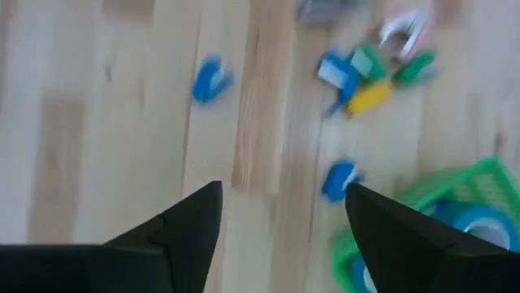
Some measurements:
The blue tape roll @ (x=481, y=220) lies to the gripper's right.
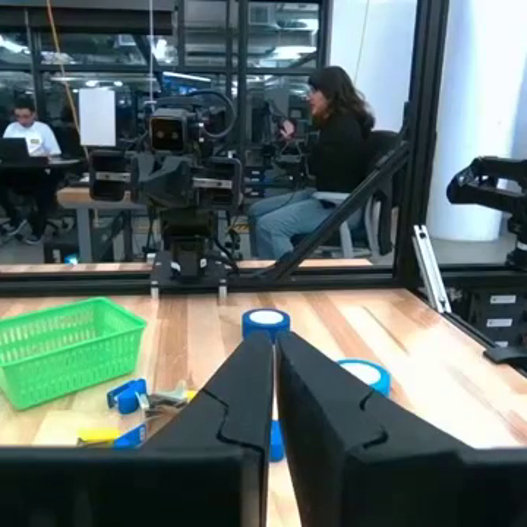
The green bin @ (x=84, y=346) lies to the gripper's left.
